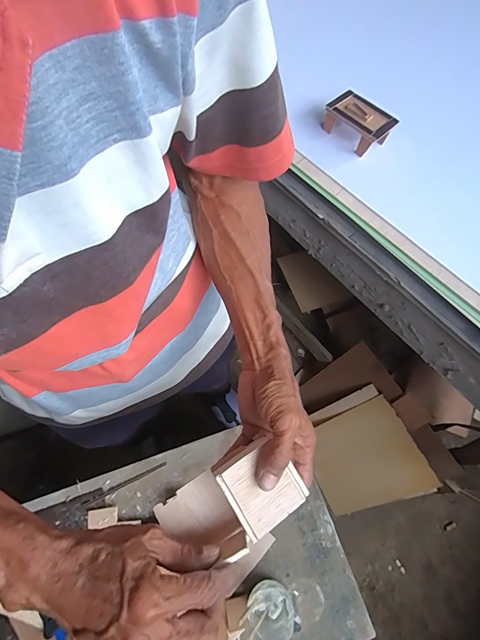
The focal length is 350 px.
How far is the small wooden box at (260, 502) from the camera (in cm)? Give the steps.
Edges: (236, 450), (280, 522)
Actual span parallel to the image plane ≈ 7.3 cm
Apparent span = √((280 - 236)² + (522 - 450)²) = 84 px
Depth = focal length × actual span / apparent span = 350 × 7.3 / 84 = 30.4 cm
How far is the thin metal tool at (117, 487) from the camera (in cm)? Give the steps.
Edges: (86, 509), (164, 461)
Actual span parallel to the image plane ≈ 15.3 cm
Apparent span = √((164 - 86)² + (509 - 461)²) = 92 px
Depth = focal length × actual span / apparent span = 350 × 15.3 / 92 = 58.2 cm
